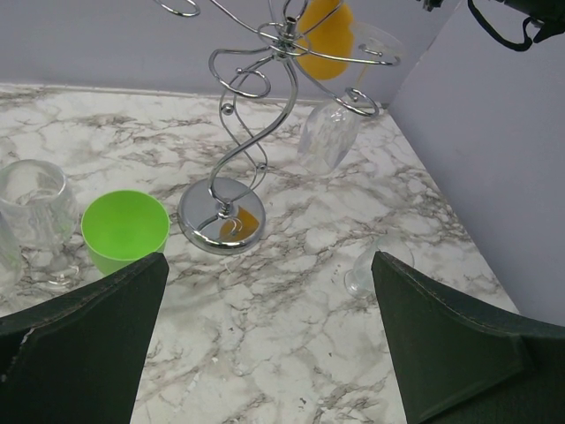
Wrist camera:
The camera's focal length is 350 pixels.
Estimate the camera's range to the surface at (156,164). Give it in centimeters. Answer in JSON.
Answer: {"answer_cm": 60.5}
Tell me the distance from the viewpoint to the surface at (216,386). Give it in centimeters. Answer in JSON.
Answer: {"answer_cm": 44.2}
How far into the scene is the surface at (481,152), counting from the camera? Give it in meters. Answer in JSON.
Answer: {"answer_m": 0.784}
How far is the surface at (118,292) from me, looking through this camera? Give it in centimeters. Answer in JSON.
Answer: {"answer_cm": 10.7}
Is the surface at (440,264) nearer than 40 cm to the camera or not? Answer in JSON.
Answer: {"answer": false}
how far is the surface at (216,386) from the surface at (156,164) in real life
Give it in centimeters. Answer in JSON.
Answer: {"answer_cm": 37.5}
